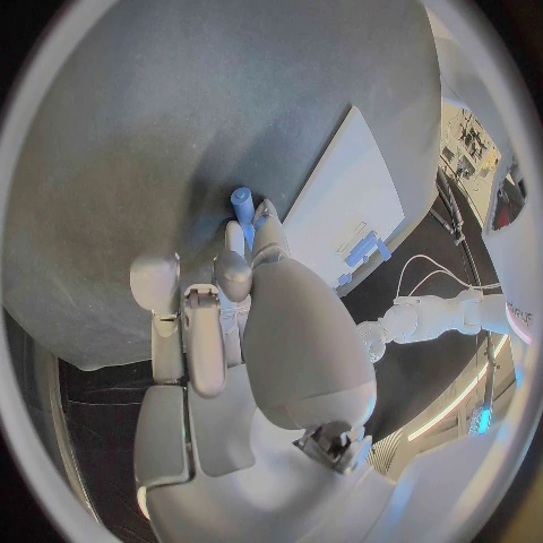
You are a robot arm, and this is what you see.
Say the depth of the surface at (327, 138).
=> 3.8 in
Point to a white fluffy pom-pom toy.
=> not found
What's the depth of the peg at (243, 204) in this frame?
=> 3.9 in
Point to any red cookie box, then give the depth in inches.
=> not in frame
